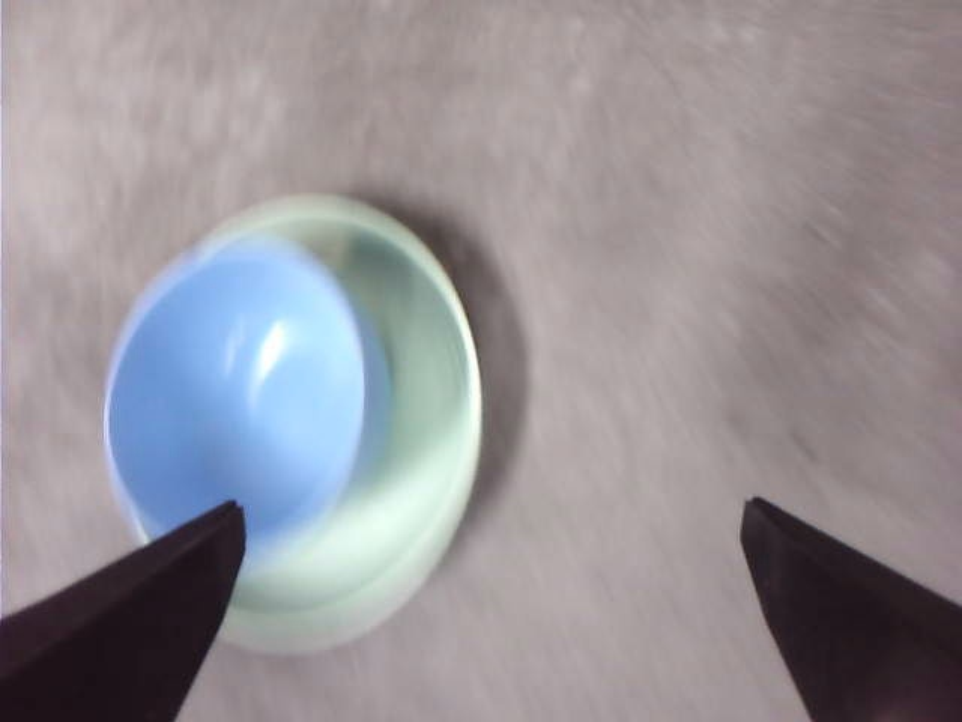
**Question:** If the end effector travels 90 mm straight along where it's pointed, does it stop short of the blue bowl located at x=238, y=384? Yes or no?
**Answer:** yes

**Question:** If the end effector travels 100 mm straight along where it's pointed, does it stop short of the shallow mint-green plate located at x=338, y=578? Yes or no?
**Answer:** yes

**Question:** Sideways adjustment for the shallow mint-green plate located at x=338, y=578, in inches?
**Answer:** 2.7 in to the left

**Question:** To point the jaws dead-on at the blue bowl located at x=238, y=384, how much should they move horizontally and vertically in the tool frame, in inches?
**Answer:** 4.9 in to the left and 2.3 in down

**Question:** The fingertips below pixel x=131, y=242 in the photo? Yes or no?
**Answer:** yes

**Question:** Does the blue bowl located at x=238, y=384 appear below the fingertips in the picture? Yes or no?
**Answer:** no

